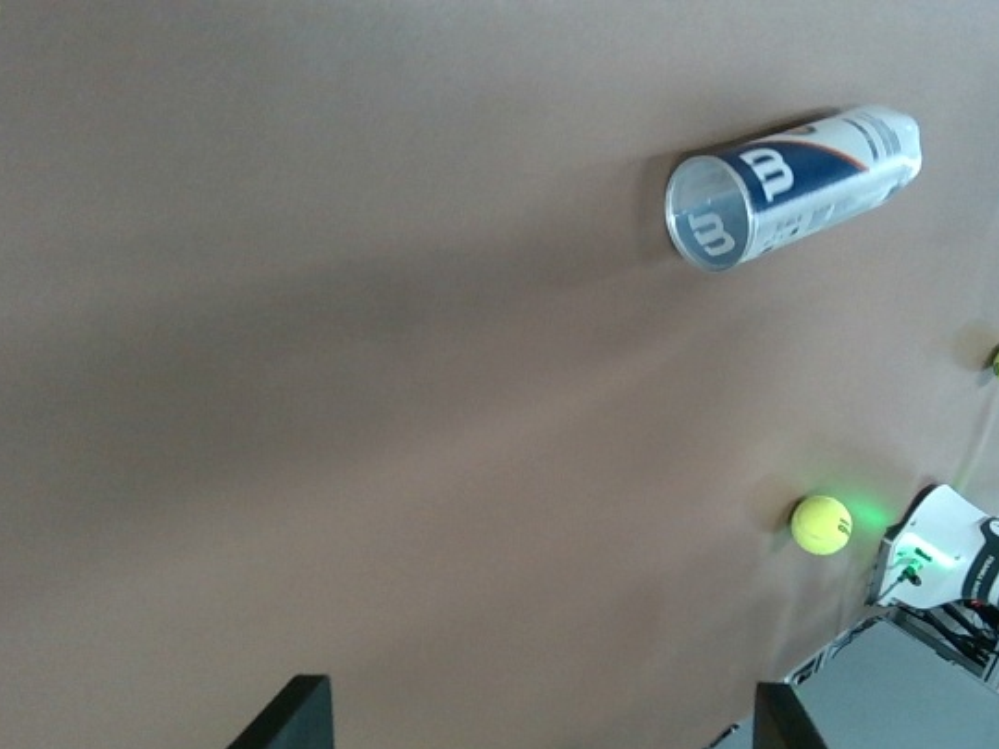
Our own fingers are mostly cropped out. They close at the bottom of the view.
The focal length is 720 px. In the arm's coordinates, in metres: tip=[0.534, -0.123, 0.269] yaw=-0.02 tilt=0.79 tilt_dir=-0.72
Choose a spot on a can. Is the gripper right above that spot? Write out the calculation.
Can: at (740, 202)
Going straight down, the gripper lands at: (217, 350)
Offset right in the image ≈ 0.318 m
Offset up in the image ≈ 0.027 m
Image right, in the arm's axes = (cos(yaw), sin(yaw)) = (cos(-0.02), sin(-0.02)) = (1.000, -0.020)
Image up, in the arm's axes = (-sin(yaw), cos(yaw)) = (0.020, 1.000)
Move = offset right · image right + offset up · image up = 0.318 · (1.000, -0.020) + 0.027 · (0.020, 1.000) = (0.319, 0.021) m
Goal = tip + move = (0.534, -0.123) + (0.319, 0.021) = (0.853, -0.102) m
Length of the move = √(0.319² + 0.021²) = 0.320 m
Lined up (within 0.02 m)? 0.320 ≥ 0.02, so no
